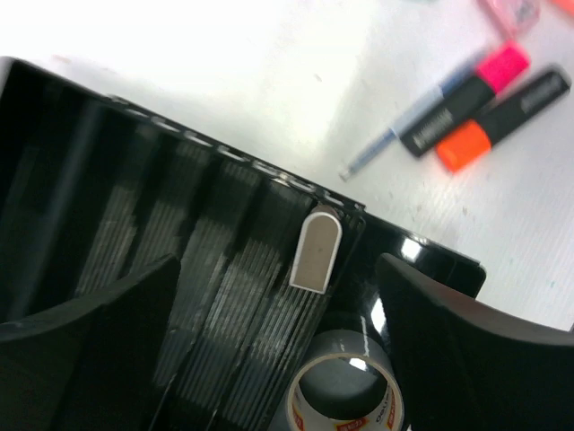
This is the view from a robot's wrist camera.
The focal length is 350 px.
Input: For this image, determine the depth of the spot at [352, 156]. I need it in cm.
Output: roughly 28.8 cm
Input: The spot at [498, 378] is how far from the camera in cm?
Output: roughly 6.2 cm
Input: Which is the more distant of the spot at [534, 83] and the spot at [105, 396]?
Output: the spot at [534, 83]
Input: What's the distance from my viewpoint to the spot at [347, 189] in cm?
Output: roughly 29.0 cm
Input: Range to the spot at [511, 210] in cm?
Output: roughly 27.6 cm
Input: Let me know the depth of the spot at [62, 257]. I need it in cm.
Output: roughly 28.4 cm
